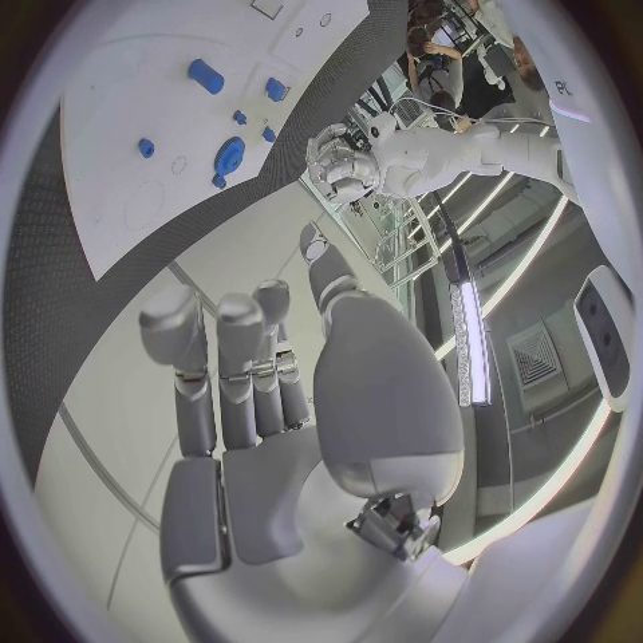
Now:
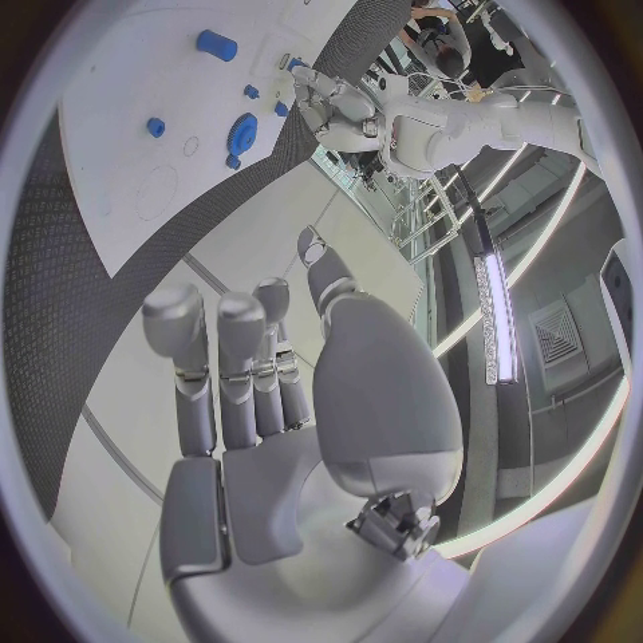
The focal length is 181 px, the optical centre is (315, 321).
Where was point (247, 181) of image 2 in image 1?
[232, 199]
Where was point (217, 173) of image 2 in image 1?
[203, 190]
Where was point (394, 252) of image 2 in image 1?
[377, 275]
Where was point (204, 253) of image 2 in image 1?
[188, 263]
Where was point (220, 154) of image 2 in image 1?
[207, 174]
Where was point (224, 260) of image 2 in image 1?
[208, 271]
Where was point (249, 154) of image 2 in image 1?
[235, 175]
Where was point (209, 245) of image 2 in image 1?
[194, 255]
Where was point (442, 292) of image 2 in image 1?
[423, 317]
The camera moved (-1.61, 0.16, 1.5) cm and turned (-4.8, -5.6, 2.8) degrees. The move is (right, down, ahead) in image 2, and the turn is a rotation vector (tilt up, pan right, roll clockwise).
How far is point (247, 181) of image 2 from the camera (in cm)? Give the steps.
Match in image 1: (232, 199)
Lens distortion: too large to triangulate
Depth by eye ≈ 32.9 cm
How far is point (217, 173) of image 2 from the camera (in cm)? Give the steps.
Match in image 1: (203, 190)
Lens distortion: too large to triangulate
Depth by eye ≈ 21.6 cm
